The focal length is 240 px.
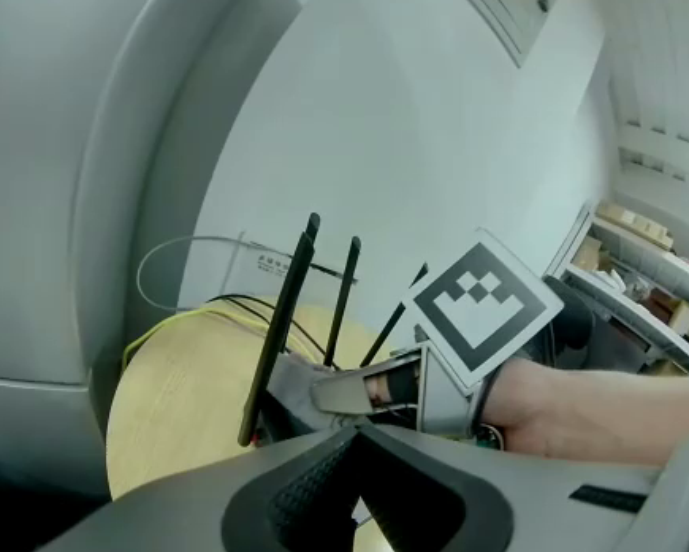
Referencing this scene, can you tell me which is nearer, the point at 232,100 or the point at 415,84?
the point at 232,100

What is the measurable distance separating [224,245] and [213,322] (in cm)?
20.3

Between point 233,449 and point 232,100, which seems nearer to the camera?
point 233,449

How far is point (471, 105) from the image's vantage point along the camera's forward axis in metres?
0.526

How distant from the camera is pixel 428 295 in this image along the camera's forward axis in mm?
128

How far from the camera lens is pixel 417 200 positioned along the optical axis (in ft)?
1.990

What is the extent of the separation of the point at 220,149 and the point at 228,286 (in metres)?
0.287

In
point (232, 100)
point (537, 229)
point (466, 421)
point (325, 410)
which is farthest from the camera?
point (537, 229)

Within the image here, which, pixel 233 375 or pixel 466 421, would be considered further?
pixel 233 375

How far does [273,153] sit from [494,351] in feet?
1.604

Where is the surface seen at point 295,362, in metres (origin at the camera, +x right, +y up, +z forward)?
(-0.048, -0.082, 0.218)

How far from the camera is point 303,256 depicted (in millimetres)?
154

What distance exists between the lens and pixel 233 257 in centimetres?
50.0

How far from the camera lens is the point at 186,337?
0.290 m

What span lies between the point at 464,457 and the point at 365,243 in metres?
0.572

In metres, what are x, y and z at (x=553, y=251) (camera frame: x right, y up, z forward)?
(1.505, 0.216, 1.380)

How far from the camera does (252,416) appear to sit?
0.177 m

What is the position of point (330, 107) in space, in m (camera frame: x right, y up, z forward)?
(-0.032, 0.341, 0.436)

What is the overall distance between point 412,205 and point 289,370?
535 mm

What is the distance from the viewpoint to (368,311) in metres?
0.721

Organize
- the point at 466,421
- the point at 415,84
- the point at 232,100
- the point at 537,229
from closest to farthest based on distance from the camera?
the point at 466,421 < the point at 232,100 < the point at 415,84 < the point at 537,229

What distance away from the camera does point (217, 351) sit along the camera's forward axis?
0.300m

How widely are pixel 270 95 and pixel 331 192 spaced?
9.06 inches
